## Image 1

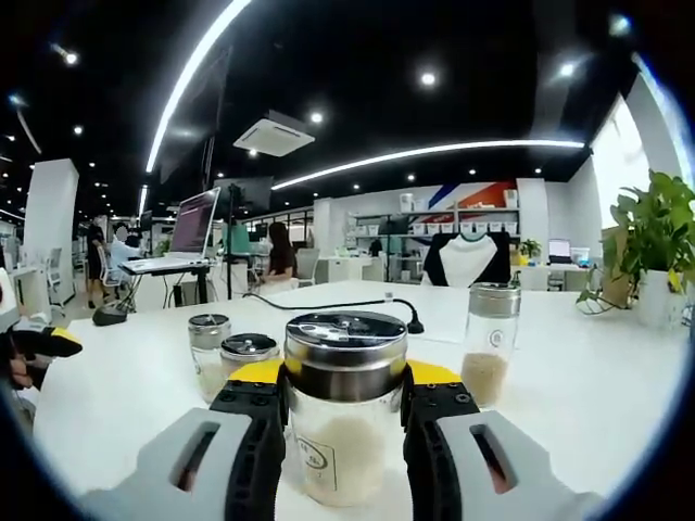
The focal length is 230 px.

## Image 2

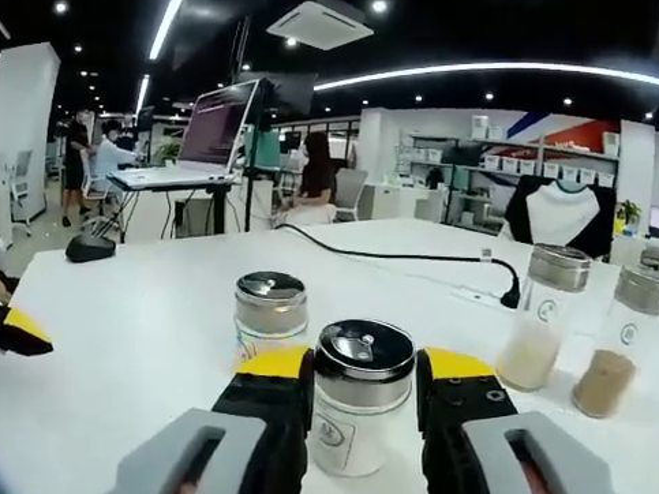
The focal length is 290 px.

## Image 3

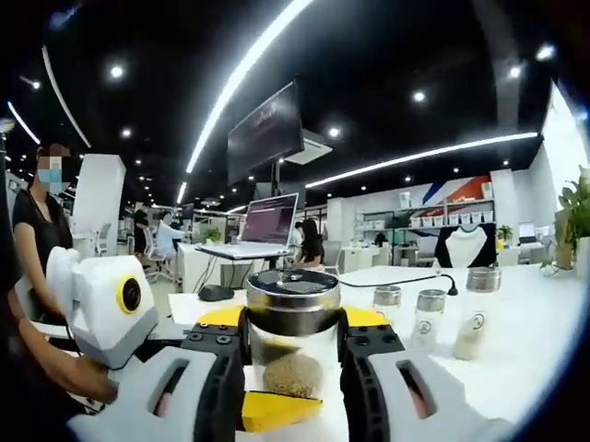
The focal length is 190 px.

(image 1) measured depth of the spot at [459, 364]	0.9 feet
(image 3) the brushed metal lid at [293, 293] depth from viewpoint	0.3 feet
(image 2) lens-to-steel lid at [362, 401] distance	0.3 feet
